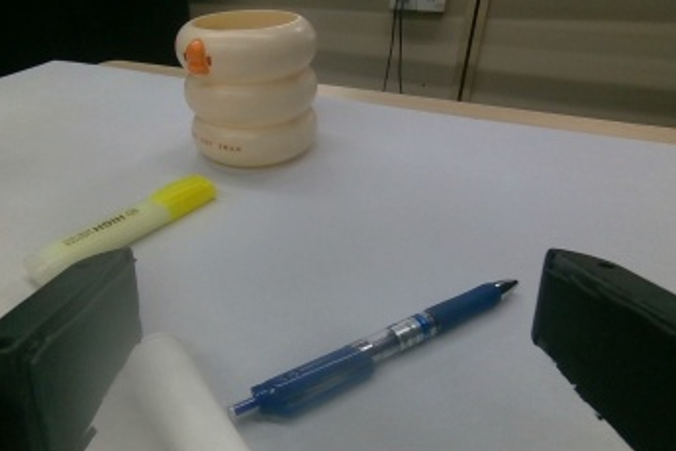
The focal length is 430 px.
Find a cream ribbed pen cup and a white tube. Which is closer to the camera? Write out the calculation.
Cream ribbed pen cup: pixel (243, 48), depth ≈ 27.2 cm
White tube: pixel (183, 412), depth ≈ 15.1 cm
Comparison: 15.1 < 27.2
Closer to the camera: white tube
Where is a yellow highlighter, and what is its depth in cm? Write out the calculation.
Pixel: (175, 200)
Opposite edges: (30, 273), (213, 182)
Span in pixels = √((213 − 30)² + (273 − 182)²) = 204 px
Real span ≈ 12.1 cm
Depth = focal length × real span ÷ span in pixels = 430 × 12.1 ÷ 204 = 25.5 cm
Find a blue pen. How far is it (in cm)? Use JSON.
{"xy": [308, 385], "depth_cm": 16.6}
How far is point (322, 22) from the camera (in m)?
1.506
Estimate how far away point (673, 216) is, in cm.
26.0
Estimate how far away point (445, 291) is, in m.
0.215
